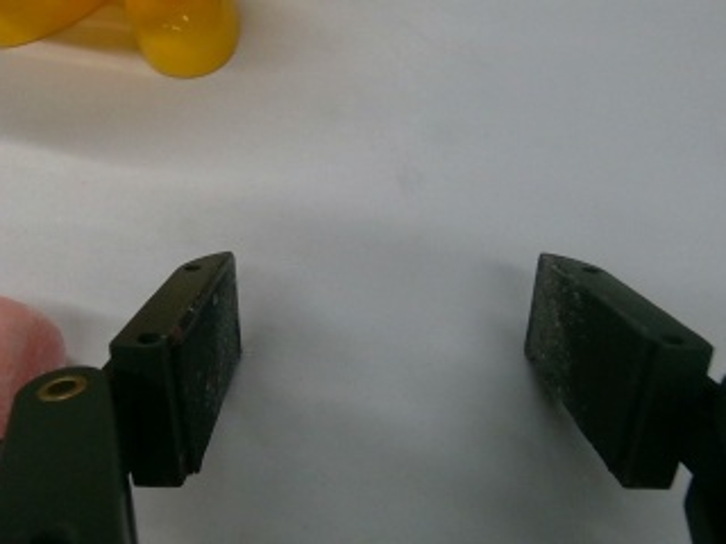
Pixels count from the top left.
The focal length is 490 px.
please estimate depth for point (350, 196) The camera is separated from point (350, 196) by 125 millimetres.
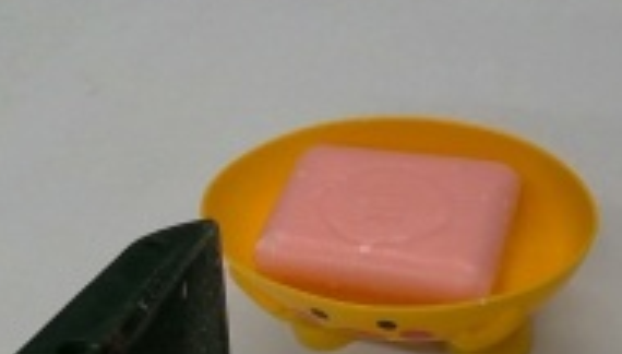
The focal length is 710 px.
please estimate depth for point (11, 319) The camera is separated from point (11, 319) by 314 millimetres.
